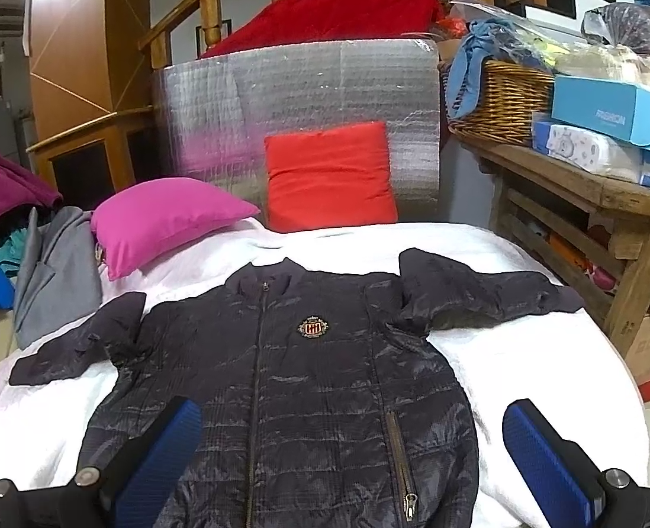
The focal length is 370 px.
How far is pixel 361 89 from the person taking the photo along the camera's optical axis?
115.9 centimetres

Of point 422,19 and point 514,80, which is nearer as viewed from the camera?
point 514,80

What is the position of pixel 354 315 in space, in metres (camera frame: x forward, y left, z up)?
(0.607, -0.049, -0.087)

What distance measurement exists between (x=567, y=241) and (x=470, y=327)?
783 millimetres

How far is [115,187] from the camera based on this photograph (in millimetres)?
1105

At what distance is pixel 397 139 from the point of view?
122.6 centimetres

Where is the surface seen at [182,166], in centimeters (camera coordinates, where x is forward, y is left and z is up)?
(129.1, 54.9, 37.9)

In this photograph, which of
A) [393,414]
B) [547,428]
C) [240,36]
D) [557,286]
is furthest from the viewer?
[240,36]

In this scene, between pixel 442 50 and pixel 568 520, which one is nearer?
pixel 568 520

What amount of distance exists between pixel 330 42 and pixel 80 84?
2.862ft

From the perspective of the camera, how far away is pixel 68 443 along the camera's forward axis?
40.8cm

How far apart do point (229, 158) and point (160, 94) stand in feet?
1.23

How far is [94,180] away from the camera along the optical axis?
3.563 ft

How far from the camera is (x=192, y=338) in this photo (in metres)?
0.60

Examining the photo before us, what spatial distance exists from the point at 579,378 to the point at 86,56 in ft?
5.13

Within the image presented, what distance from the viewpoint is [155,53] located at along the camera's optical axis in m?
1.14

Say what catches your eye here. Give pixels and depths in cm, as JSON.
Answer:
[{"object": "white blanket", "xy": [519, 348], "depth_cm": 52.0}, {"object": "dark jacket", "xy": [295, 409], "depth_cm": 44.3}]

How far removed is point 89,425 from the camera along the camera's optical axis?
0.41 meters
